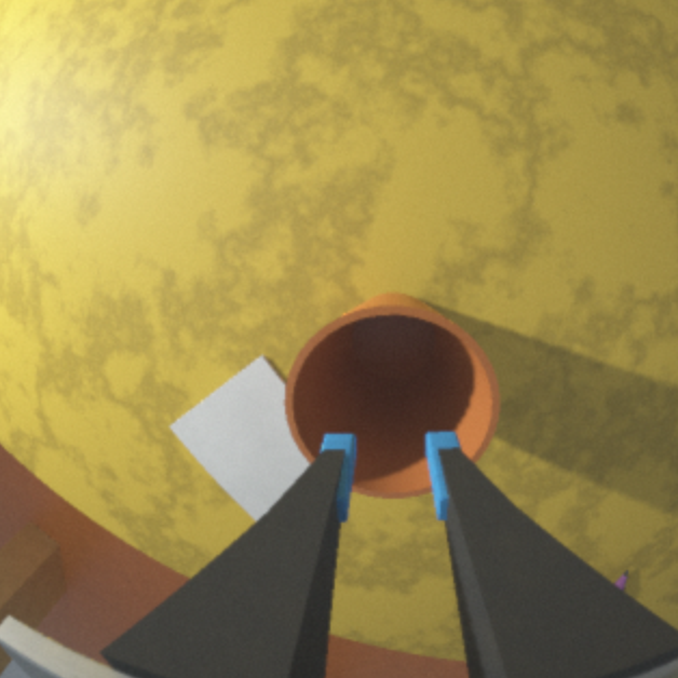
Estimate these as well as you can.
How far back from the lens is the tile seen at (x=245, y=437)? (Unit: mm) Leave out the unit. 264
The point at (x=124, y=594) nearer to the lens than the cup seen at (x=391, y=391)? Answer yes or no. No
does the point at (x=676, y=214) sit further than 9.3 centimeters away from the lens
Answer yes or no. Yes
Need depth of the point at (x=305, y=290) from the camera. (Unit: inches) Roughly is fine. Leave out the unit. 9
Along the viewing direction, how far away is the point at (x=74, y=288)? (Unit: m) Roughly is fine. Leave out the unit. 0.26
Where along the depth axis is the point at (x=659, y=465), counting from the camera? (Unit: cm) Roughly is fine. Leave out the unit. 23
